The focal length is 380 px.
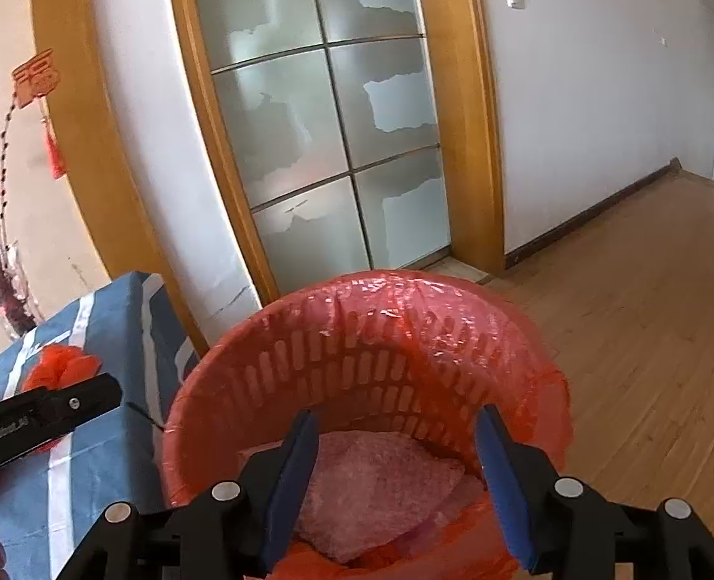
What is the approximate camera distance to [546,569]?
5.5 centimetres

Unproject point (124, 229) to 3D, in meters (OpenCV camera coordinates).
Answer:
(-0.594, -0.164, 0.842)

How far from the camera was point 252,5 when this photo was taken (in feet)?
3.32

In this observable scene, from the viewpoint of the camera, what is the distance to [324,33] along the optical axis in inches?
46.40

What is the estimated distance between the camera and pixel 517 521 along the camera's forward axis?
67mm

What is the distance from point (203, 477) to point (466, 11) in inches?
60.18

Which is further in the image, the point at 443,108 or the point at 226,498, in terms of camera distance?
the point at 443,108

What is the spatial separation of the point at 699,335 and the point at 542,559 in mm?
1627

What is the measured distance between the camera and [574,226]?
1878 mm

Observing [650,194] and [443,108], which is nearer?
[443,108]

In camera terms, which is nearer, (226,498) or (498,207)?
(226,498)

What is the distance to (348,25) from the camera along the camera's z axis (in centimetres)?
120.2

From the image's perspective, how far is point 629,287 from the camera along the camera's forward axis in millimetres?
1385

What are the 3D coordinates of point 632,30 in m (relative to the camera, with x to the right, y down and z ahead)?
(1.702, -1.769, 1.570)

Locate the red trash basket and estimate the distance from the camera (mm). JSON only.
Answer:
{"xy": [212, 412], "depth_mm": 290}

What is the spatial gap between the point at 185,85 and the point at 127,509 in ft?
3.31

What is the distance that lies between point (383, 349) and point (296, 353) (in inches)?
3.52

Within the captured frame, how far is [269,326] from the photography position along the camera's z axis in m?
0.35
